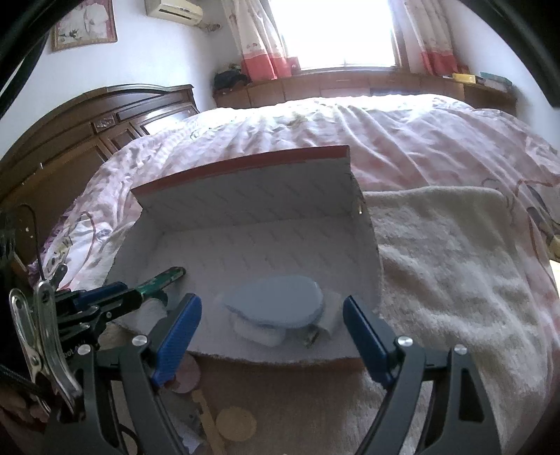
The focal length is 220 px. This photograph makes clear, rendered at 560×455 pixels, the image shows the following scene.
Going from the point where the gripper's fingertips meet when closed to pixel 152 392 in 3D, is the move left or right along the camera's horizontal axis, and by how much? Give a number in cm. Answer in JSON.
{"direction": "left", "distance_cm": 3.7}

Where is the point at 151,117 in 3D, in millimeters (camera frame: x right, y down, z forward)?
(-839, -857, 1147)

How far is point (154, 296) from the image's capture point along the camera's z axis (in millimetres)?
187

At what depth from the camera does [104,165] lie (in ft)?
1.796

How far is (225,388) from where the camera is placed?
145mm

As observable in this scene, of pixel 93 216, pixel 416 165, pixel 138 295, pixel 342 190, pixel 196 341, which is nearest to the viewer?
pixel 138 295

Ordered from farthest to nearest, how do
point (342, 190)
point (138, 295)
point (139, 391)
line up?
1. point (342, 190)
2. point (138, 295)
3. point (139, 391)

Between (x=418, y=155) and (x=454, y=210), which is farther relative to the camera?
(x=418, y=155)

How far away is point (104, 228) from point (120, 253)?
34.3cm

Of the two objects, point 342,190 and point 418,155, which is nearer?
point 342,190

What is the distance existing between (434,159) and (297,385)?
1.154ft

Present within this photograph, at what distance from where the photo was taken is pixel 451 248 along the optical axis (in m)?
0.165

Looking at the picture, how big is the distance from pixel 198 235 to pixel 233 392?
20.2 cm

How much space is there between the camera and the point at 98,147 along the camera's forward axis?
0.769 metres

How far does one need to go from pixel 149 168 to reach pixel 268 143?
432 mm

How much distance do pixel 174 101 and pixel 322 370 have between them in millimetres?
1972

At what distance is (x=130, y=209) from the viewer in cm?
43.2

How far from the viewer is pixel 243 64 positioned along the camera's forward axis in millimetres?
1827

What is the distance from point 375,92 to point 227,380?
2.457 m

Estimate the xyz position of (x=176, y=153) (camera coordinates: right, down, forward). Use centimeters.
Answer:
(-31.0, -28.1, 61.5)

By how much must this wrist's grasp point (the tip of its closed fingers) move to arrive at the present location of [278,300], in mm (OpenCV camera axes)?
(4, 7, 20)

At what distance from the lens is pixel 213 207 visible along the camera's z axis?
25.5 centimetres

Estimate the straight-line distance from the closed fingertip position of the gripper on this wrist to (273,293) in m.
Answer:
0.025

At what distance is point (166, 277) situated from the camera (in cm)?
21.1

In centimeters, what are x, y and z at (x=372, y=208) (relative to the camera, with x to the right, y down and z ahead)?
(12.0, -3.8, 23.4)

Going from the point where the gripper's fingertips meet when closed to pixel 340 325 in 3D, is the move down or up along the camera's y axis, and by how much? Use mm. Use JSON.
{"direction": "down", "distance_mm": 32}
